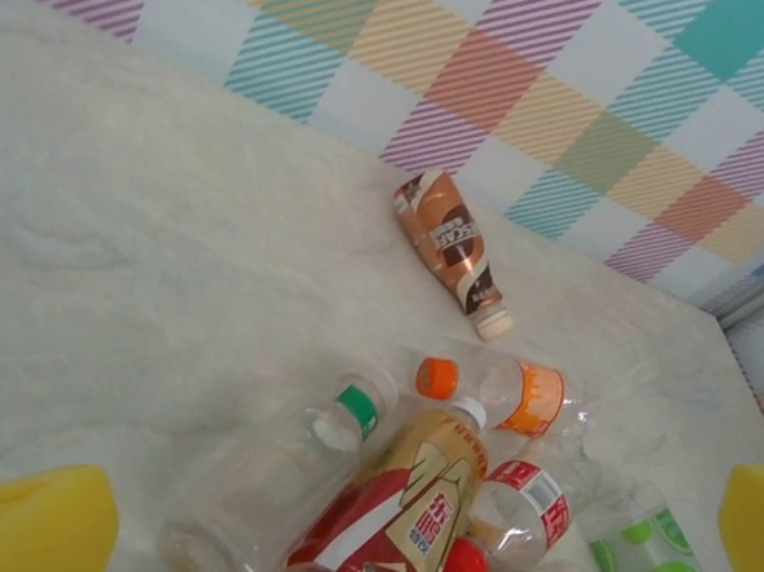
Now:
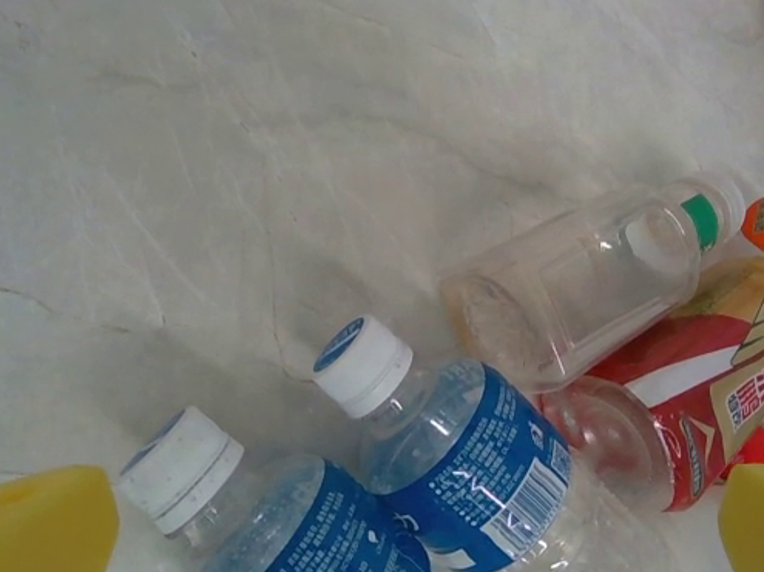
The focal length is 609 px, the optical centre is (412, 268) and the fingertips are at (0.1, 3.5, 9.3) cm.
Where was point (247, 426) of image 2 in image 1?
out of view
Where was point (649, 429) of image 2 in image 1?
out of view
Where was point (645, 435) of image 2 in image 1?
out of view
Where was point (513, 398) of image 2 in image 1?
out of view
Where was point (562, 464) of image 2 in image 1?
out of view
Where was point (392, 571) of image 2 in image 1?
out of view
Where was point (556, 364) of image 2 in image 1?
[244, 570]
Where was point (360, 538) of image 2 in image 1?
out of view
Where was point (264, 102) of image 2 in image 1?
out of view
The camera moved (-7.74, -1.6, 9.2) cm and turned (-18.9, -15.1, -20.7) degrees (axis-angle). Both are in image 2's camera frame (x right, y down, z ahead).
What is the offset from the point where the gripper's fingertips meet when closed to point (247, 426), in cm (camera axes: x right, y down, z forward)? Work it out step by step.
In image 1: out of view, so can't triangulate
Depth ≈ 21.7 cm
Right of the camera = (x − centre x) × depth ÷ focal length = (247 − 412) × 21.7 ÷ 609 = -5.9 cm
Down from the camera = (y − centre y) × depth ÷ focal length = (426 − 268) × 21.7 ÷ 609 = 5.6 cm
From the fingertips = (right, down, depth) − fingertips = (-5.9, 5.6, 21.7) − (0.1, 3.5, 9.3) = (-6.0, 2.1, 12.4) cm
Between the fingers? no
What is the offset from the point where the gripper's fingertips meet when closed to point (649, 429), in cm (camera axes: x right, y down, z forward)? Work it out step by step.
In image 1: out of view, so can't triangulate
Depth ≈ 23.0 cm
Right of the camera = (x − centre x) × depth ÷ focal length = (649 − 412) × 23.0 ÷ 609 = 9.0 cm
Down from the camera = (y − centre y) × depth ÷ focal length = (429 − 268) × 23.0 ÷ 609 = 6.1 cm
From the fingertips = (right, down, depth) − fingertips = (9.0, 6.1, 23.0) − (0.1, 3.5, 9.3) = (8.9, 2.6, 13.7) cm
Between the fingers? no
